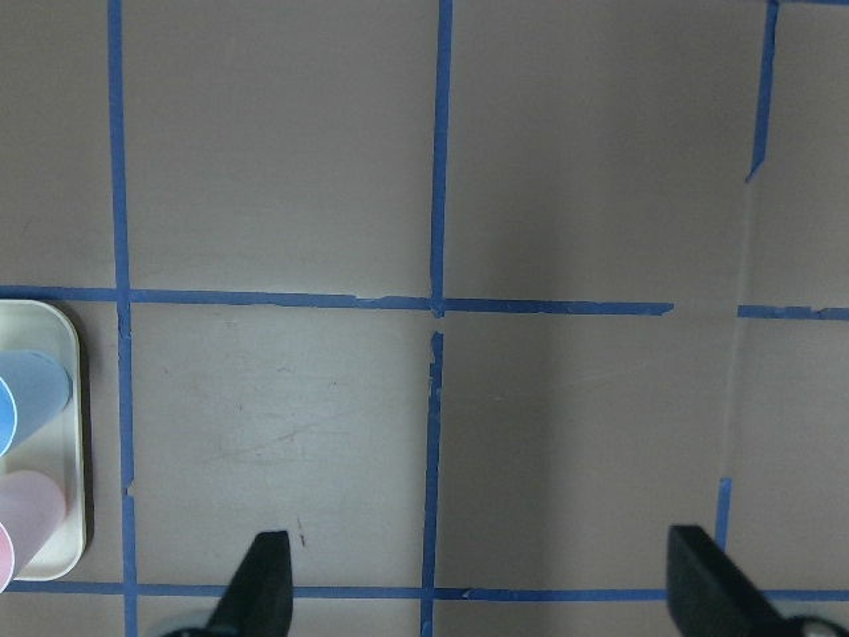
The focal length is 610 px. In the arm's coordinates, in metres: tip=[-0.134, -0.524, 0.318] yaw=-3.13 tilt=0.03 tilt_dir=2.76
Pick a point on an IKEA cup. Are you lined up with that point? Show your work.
IKEA cup: at (33, 381)
Where the gripper would land: (433, 346)
Error right in the picture ≈ -0.273 m
Error up in the picture ≈ -0.012 m
Picture right, in the arm's axes = (cos(yaw), sin(yaw)) = (cos(-3.13), sin(-3.13)) = (-1.000, -0.012)
Picture up, in the arm's axes = (-sin(yaw), cos(yaw)) = (0.012, -1.000)
Move = error right × picture right + error up × picture up = -0.273 × (-1.000, -0.012) + (-0.012) × (0.012, -1.000) = (0.273, 0.015) m
Goal = tip + move = (-0.134, -0.524) + (0.273, 0.015) = (0.139, -0.509) m
Distance to move = √(0.273² + 0.015²) = 0.273 m
Lined up (within 0.02 m)? 0.273 ≥ 0.02, so no
